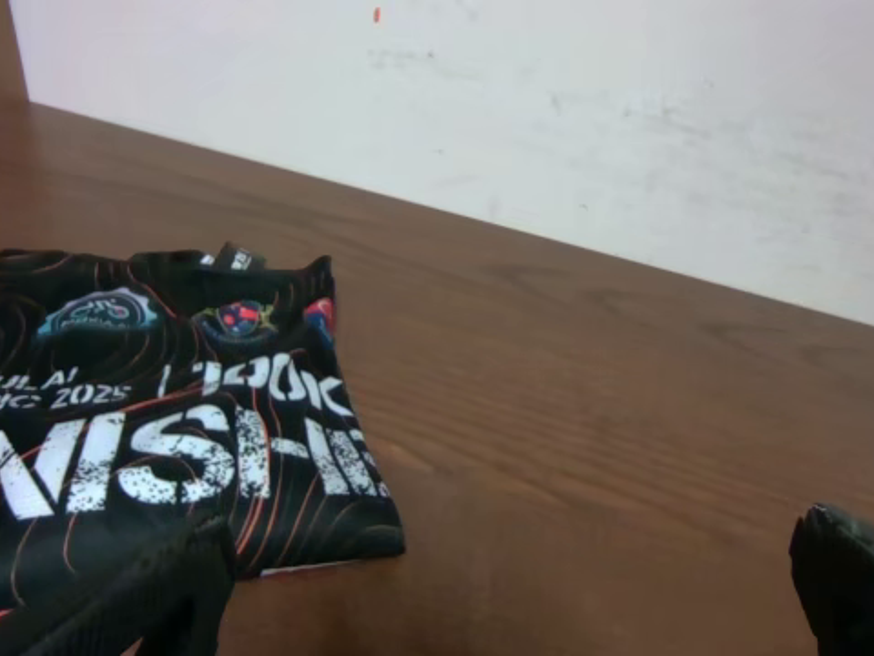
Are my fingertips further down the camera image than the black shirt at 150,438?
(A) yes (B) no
(A) yes
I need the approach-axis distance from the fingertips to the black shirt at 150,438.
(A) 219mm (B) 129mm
(B) 129mm
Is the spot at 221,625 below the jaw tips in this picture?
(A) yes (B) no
(A) yes
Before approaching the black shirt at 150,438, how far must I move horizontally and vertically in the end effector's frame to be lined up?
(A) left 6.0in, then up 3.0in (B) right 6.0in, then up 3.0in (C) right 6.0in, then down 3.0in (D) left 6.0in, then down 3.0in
(D) left 6.0in, then down 3.0in
